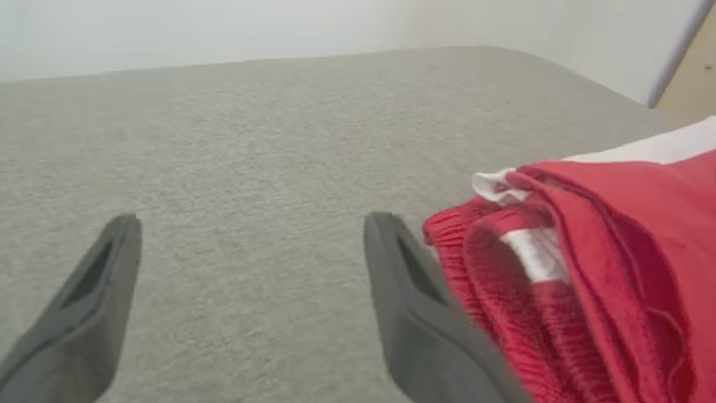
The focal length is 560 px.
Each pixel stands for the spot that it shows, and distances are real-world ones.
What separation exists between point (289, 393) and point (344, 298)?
1.89 inches

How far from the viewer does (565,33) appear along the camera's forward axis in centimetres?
96.9

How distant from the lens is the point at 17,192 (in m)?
0.201

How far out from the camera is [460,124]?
365 mm

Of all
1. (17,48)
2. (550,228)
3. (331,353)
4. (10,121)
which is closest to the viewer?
(331,353)

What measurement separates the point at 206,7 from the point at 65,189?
370 millimetres

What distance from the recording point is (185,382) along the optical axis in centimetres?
15.6

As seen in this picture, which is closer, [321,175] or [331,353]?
[331,353]

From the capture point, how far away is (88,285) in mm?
84

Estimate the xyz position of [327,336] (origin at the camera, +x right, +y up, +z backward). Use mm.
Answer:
(-10, -46, -188)

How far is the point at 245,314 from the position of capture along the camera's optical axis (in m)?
0.184

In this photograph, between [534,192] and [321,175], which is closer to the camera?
[534,192]

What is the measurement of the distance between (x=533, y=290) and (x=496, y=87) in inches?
11.07

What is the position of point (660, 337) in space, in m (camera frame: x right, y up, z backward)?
(0.092, -0.042, -0.188)

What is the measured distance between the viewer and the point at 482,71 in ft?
1.567

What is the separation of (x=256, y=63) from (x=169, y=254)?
0.227 m

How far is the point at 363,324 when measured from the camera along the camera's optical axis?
0.197 m

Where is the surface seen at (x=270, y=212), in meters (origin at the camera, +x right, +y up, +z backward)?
(-0.037, -0.005, -0.236)

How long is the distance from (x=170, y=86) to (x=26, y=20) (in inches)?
8.19

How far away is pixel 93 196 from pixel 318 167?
111 millimetres

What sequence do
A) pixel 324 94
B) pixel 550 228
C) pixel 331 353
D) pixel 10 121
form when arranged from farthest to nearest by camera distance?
pixel 324 94 → pixel 10 121 → pixel 550 228 → pixel 331 353

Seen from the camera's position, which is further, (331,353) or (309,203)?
(309,203)

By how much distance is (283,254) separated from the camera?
0.706 ft
